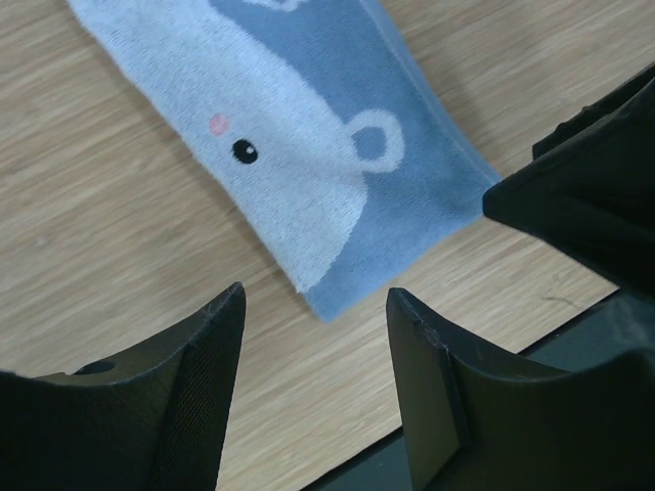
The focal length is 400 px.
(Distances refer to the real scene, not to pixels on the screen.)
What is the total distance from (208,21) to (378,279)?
0.164m

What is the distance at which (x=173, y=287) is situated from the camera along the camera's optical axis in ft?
0.746

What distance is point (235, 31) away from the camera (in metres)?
0.206

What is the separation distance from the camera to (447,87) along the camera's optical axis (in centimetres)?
24.4

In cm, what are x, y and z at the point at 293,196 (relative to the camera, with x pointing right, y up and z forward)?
(-1.8, 2.7, 21.1)

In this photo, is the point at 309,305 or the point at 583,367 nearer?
the point at 309,305

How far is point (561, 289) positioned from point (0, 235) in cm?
33.7

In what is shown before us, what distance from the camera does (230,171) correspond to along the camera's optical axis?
200 millimetres

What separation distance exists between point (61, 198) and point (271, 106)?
12.3 centimetres

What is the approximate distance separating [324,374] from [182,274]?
0.104 meters

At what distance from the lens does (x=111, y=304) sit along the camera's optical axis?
0.223 m

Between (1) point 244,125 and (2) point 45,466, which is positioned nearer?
(2) point 45,466

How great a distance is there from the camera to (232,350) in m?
0.130

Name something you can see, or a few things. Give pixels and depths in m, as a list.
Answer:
- towel [307,153]: 0.216 m

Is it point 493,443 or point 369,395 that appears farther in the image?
point 369,395

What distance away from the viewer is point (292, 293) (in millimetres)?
239

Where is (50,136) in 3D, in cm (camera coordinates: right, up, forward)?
(-14.7, 5.9, 21.1)

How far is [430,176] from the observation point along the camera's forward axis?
0.228 meters
